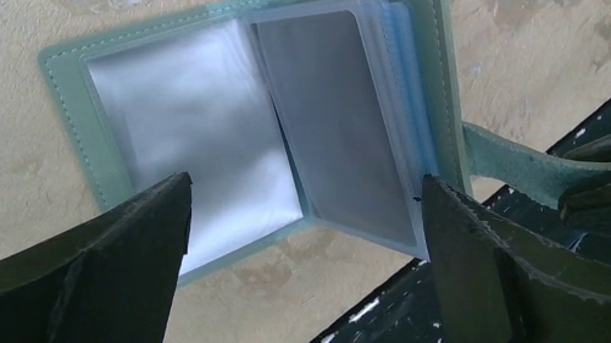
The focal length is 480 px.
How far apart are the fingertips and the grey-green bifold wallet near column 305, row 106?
Distance is 3.4 centimeters.
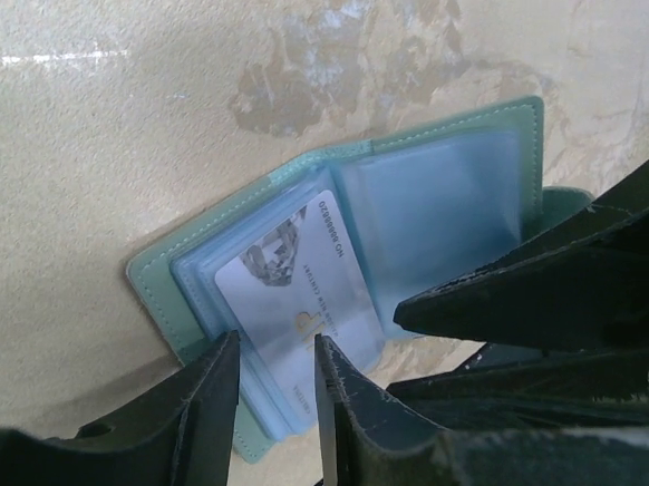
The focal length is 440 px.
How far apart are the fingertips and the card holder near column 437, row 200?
Distance is 8.1 centimeters.
